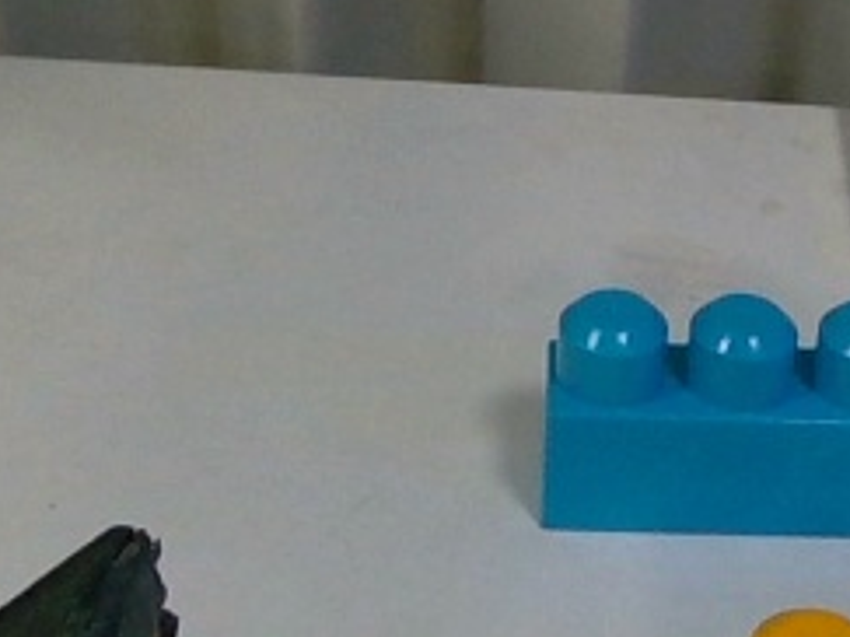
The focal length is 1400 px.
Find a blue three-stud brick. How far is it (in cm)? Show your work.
Position in the image: (732, 428)
Edge pixels: (735, 534), (742, 296)
Apparent size = √((742 − 735)² + (534 − 296)²) = 238 px
Actual size ≈ 6.2 cm
Distance = focal length × actual size ÷ apparent size = 1400 × 6.2 ÷ 238 = 36.5 cm
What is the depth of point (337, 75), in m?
0.636
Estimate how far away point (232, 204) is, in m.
0.489
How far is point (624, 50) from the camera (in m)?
0.617
